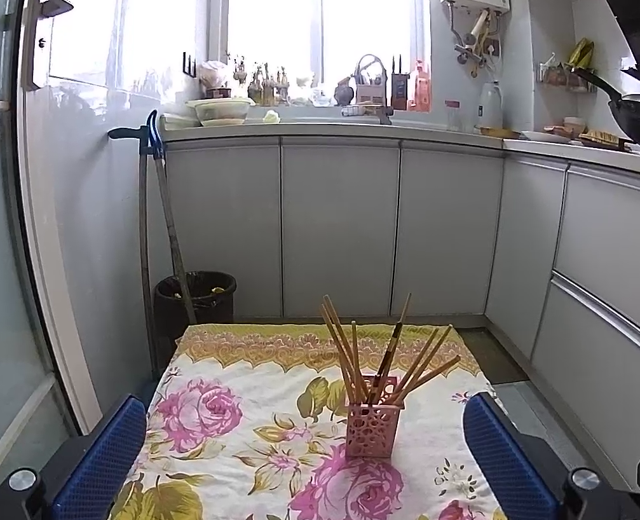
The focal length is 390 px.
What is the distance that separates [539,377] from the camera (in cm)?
108.6

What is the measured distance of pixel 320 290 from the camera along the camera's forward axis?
4.711ft

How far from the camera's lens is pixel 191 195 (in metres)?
1.30

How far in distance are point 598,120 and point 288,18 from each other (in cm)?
157.9

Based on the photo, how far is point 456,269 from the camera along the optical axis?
4.732 feet

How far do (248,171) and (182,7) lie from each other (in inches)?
31.73

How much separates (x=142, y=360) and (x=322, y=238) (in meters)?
0.73

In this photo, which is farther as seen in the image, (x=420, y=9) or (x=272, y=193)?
(x=420, y=9)

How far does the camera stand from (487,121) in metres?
1.69

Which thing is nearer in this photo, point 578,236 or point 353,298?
point 578,236

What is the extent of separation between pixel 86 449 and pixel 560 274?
1.20 meters

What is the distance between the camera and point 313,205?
1338mm

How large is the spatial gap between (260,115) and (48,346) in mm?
1499

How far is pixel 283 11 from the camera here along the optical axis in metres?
1.75

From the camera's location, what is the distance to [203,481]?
17.57 inches

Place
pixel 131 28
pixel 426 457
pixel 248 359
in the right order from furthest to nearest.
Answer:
1. pixel 131 28
2. pixel 248 359
3. pixel 426 457

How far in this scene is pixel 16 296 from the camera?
0.38m

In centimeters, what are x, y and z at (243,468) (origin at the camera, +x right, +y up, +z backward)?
(-10.6, -28.8, -48.2)

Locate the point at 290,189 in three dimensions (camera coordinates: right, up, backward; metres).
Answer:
(-0.100, 0.239, -1.319)

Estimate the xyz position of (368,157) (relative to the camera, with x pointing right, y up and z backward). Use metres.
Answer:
(0.165, 0.348, -1.301)

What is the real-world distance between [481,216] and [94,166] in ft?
4.17

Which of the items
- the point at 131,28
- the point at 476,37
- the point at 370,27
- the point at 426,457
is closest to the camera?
the point at 426,457

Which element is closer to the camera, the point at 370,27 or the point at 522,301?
the point at 522,301
